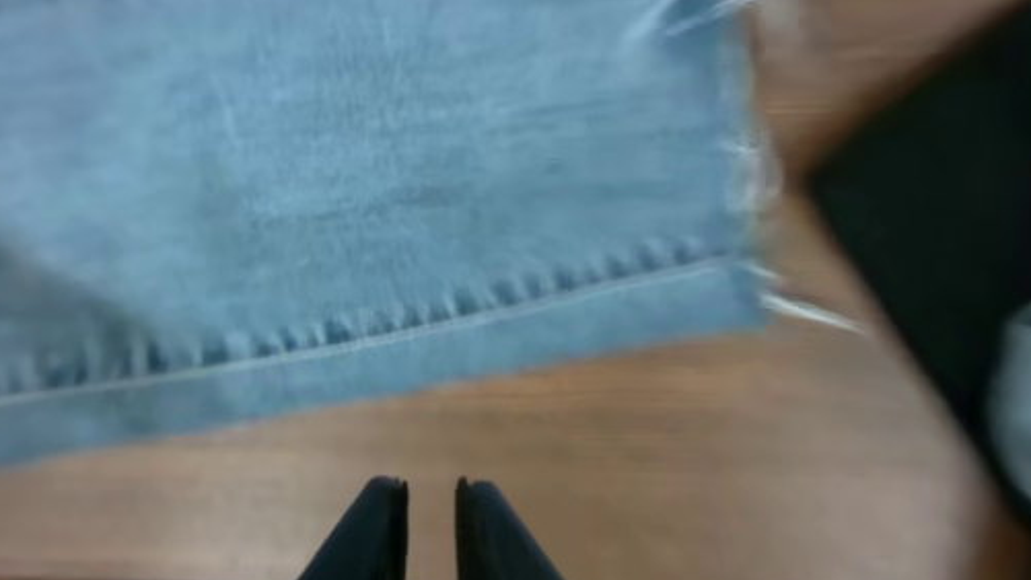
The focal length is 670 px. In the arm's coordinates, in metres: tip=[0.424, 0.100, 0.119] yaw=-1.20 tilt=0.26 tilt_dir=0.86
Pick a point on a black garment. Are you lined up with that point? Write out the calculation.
Black garment: pixel (970, 268)
Spot straight below the gripper: (482, 291)
Offset right in the image ≈ 0.143 m
Offset up in the image ≈ 0.015 m
Image right, in the arm's axes = (cos(yaw), sin(yaw)) = (cos(-1.20), sin(-1.20)) = (0.362, -0.932)
Image up, in the arm's axes = (-sin(yaw), cos(yaw)) = (0.932, 0.362)
Move = offset right · image right + offset up · image up = 0.143 · (0.362, -0.932) + 0.015 · (0.932, 0.362) = (0.066, -0.128) m
New position = tip + move = (0.424, 0.100) + (0.066, -0.128) = (0.490, -0.028) m
Length of the move = √(0.066² + (-0.128)²) = 0.144 m
Lined up (within 0.02 m)? 0.144 ≥ 0.02, so no
